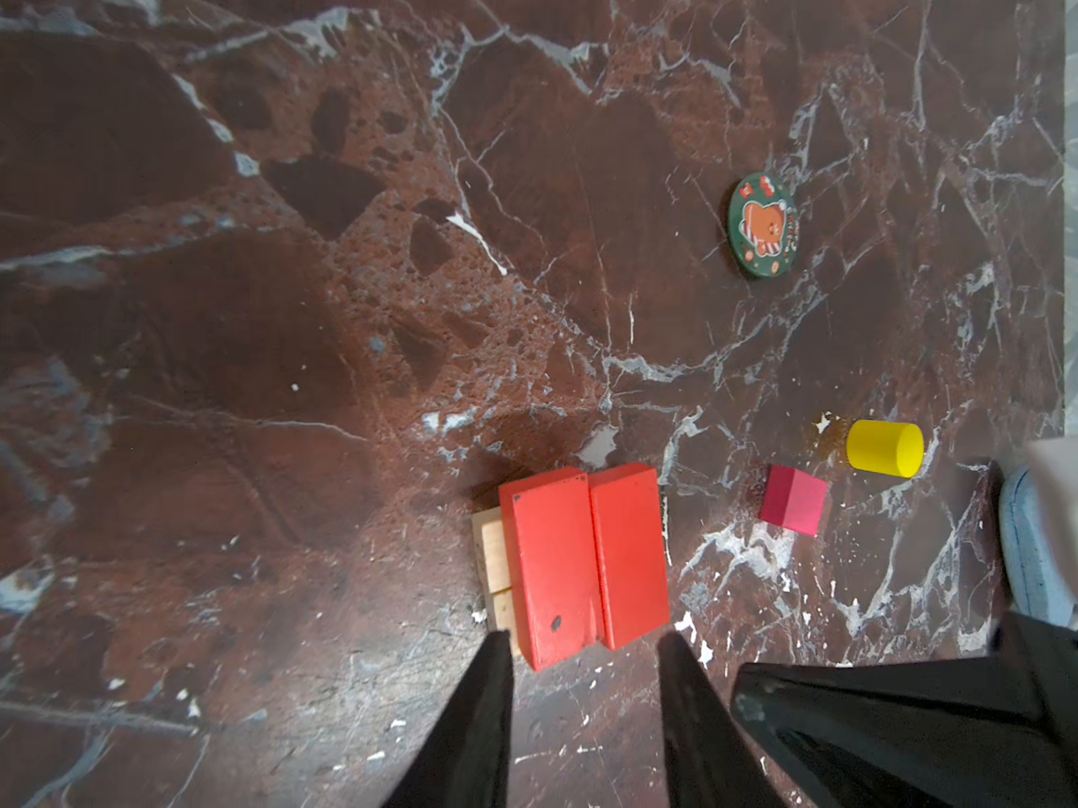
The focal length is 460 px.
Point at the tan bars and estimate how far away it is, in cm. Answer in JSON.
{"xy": [494, 559], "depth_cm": 16.4}
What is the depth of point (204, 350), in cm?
13.1
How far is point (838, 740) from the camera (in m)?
0.132
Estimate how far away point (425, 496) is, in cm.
16.4
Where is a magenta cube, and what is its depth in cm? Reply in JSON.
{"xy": [792, 500], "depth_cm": 24.2}
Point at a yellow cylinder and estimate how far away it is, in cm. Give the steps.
Location: (883, 448)
Edge pixels: (881, 473), (890, 422)
Size in pixels = √((890 - 881)² + (473 - 422)²) = 52 px
True size ≈ 2.9 cm
Depth = focal length · true size / size in pixels = 460 · 2.9 / 52 = 25.7 cm
